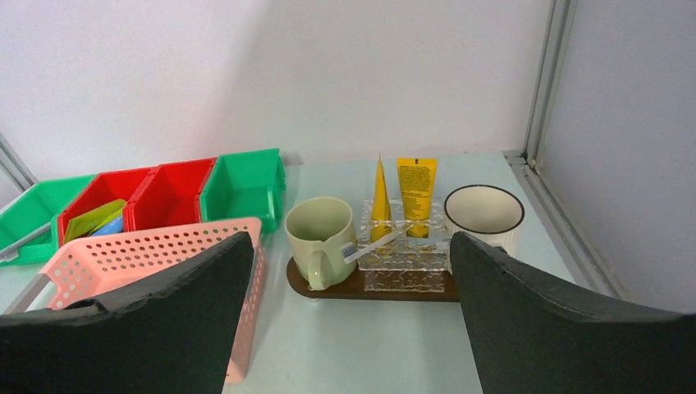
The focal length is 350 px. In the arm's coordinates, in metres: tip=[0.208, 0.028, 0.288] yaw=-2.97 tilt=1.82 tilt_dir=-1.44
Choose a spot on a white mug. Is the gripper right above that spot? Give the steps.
White mug: at (484, 209)
Where the gripper would land: below the image
Gap right in the image ≈ 0.143 m
Gap up in the image ≈ 0.240 m
Image right, in the arm's axes = (cos(yaw), sin(yaw)) = (cos(-2.97), sin(-2.97)) = (-0.985, -0.171)
Image up, in the arm's axes = (-sin(yaw), cos(yaw)) = (0.171, -0.985)
Move = gap right · image right + gap up · image up = 0.143 · (-0.985, -0.171) + 0.240 · (0.171, -0.985) = (-0.100, -0.261) m
Goal = tip + move = (0.208, 0.028) + (-0.100, -0.261) = (0.108, -0.233) m
Distance to move = √((-0.100)² + (-0.261)²) = 0.280 m
Lined up (within 0.02 m)? 0.280 ≥ 0.02, so no
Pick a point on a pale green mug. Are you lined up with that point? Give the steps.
Pale green mug: at (320, 229)
Where the gripper would land: below the image
Gap right in the image ≈ -0.073 m
Gap up in the image ≈ 0.258 m
Image right, in the arm's axes = (cos(yaw), sin(yaw)) = (cos(-2.97), sin(-2.97)) = (-0.985, -0.171)
Image up, in the arm's axes = (-sin(yaw), cos(yaw)) = (0.171, -0.985)
Move = gap right · image right + gap up · image up = -0.073 · (-0.985, -0.171) + 0.258 · (0.171, -0.985) = (0.116, -0.242) m
Goal = tip + move = (0.208, 0.028) + (0.116, -0.242) = (0.324, -0.214) m
Distance to move = √(0.116² + (-0.242)²) = 0.268 m
Lined up (within 0.02 m)? 0.268 ≥ 0.02, so no
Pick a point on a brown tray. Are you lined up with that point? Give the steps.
Brown tray: at (349, 290)
Where the gripper would land: below the image
Gap right in the image ≈ -0.040 m
Gap up in the image ≈ 0.188 m
Image right, in the arm's axes = (cos(yaw), sin(yaw)) = (cos(-2.97), sin(-2.97)) = (-0.985, -0.171)
Image up, in the arm's axes = (-sin(yaw), cos(yaw)) = (0.171, -0.985)
Move = gap right · image right + gap up · image up = -0.040 · (-0.985, -0.171) + 0.188 · (0.171, -0.985) = (0.072, -0.178) m
Goal = tip + move = (0.208, 0.028) + (0.072, -0.178) = (0.280, -0.150) m
Distance to move = √(0.072² + (-0.178)²) = 0.192 m
Lined up (within 0.02 m)? 0.192 ≥ 0.02, so no
